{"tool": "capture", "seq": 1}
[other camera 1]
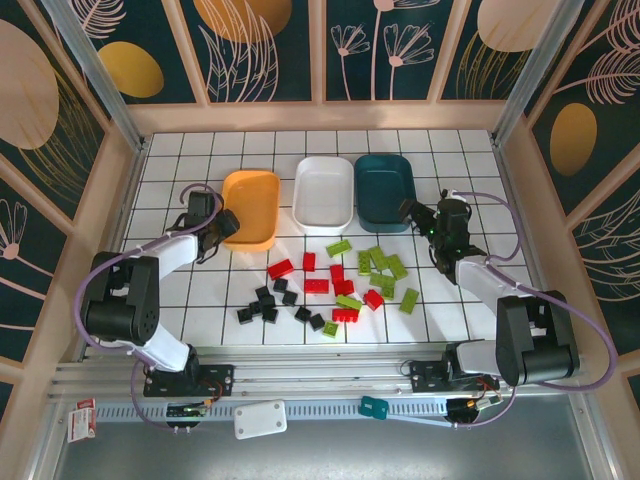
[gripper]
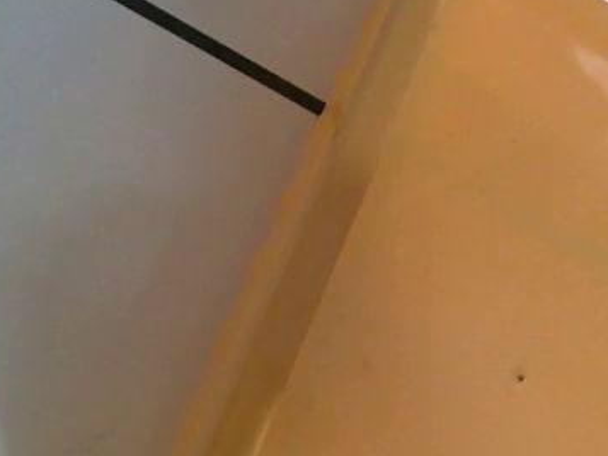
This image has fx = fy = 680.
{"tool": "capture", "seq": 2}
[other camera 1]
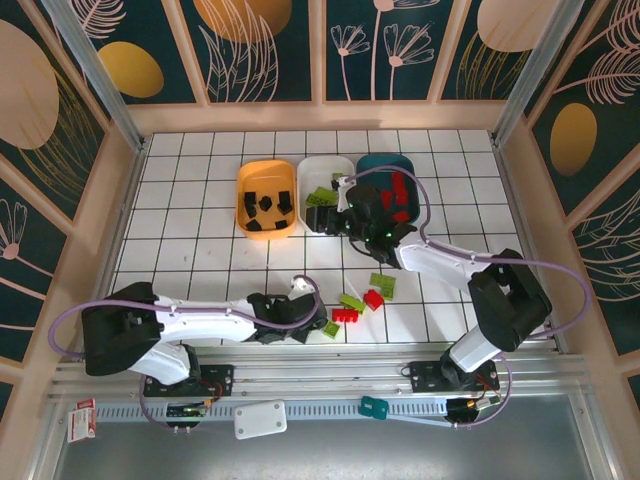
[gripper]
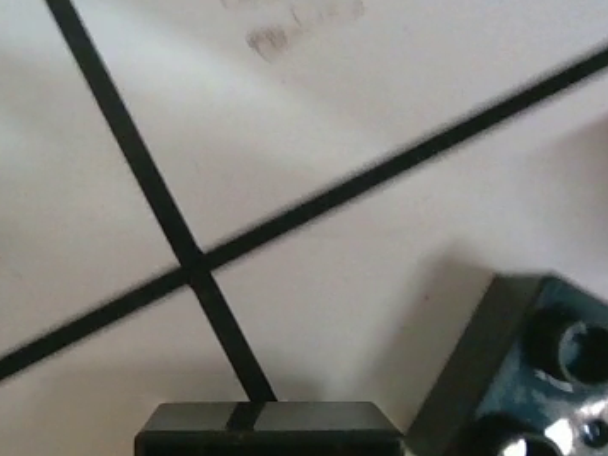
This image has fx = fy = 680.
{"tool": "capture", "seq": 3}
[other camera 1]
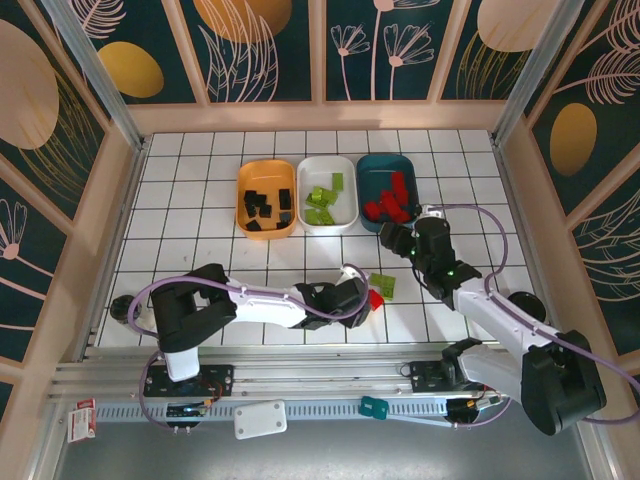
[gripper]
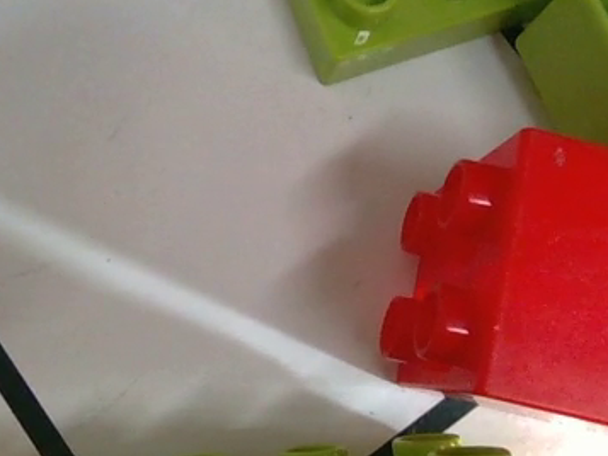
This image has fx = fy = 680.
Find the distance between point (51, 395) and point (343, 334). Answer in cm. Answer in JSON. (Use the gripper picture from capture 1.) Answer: {"answer_cm": 6.2}
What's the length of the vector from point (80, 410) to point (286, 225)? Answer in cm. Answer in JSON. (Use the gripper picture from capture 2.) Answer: {"answer_cm": 4.3}
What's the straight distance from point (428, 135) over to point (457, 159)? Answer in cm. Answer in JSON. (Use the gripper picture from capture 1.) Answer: {"answer_cm": 0.9}
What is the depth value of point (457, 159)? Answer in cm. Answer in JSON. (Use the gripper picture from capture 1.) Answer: {"answer_cm": 16.7}
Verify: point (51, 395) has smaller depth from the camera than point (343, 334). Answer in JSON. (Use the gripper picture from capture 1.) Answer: {"answer": true}
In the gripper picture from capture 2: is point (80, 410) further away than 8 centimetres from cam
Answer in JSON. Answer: {"answer": true}
